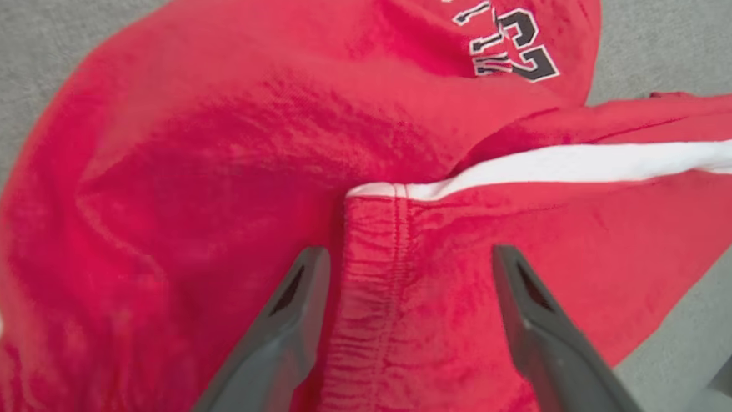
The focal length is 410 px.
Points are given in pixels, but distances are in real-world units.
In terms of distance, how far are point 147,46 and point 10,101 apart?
0.046 meters

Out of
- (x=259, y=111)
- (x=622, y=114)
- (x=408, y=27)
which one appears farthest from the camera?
(x=622, y=114)

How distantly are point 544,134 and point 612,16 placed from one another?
0.124m

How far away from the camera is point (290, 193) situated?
12.3cm

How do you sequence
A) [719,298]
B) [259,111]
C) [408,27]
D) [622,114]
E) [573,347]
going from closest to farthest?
[573,347], [259,111], [408,27], [622,114], [719,298]

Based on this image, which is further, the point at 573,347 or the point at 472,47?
the point at 472,47

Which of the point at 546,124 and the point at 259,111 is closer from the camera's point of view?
the point at 259,111

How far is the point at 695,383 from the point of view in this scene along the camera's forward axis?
25.1cm

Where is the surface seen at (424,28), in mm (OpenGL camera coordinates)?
(19, 58, -132)

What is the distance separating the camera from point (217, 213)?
0.405 ft

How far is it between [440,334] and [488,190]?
0.168 ft

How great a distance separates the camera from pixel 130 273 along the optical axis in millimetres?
124

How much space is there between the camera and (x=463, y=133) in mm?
118

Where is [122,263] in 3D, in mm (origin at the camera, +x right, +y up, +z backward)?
(-67, -16, -123)

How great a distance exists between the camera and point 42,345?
114mm

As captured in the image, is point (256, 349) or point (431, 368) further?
point (431, 368)

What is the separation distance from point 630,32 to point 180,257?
0.243 metres

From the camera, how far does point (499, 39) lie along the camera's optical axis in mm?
143

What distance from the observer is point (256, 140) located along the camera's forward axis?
0.112 meters

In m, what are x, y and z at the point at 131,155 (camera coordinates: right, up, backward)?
(-0.060, 0.013, -0.113)

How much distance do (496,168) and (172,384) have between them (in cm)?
11.2

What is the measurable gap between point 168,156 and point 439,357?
0.103 metres

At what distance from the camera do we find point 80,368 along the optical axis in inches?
4.65
